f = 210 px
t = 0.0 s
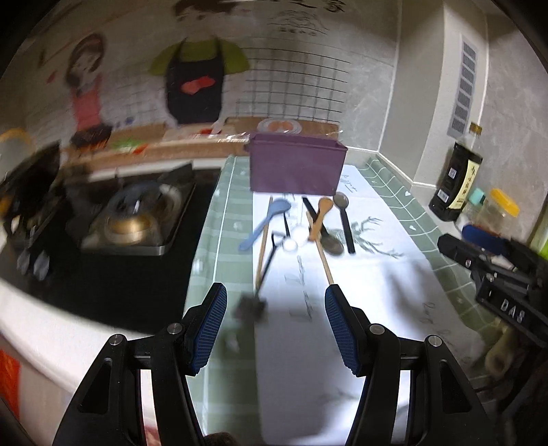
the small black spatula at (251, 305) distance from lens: 23 cm.
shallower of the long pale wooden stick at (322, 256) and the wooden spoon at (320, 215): The long pale wooden stick.
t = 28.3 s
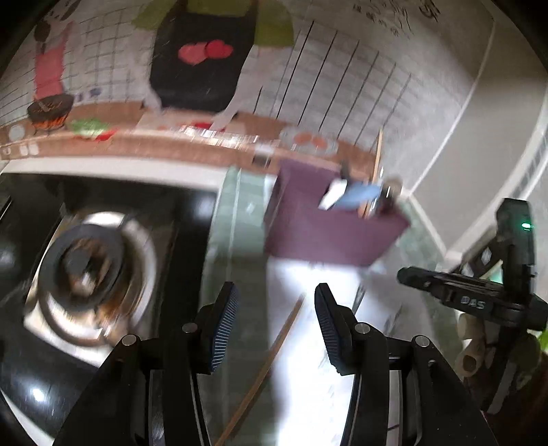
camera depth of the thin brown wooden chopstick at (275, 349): 20 cm.
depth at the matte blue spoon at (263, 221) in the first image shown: 35 cm.
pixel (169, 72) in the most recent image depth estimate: 24 cm.
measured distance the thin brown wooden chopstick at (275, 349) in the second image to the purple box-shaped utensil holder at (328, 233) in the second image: 15 cm.
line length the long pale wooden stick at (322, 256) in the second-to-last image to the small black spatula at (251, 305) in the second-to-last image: 13 cm.
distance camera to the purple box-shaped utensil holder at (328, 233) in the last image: 24 cm.
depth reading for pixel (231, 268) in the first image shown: 27 cm.
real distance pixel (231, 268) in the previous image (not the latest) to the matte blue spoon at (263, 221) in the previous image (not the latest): 11 cm.
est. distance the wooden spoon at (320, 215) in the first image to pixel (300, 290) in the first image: 15 cm.
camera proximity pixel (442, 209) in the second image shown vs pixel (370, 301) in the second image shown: Pixel (370, 301) in the second image shown.
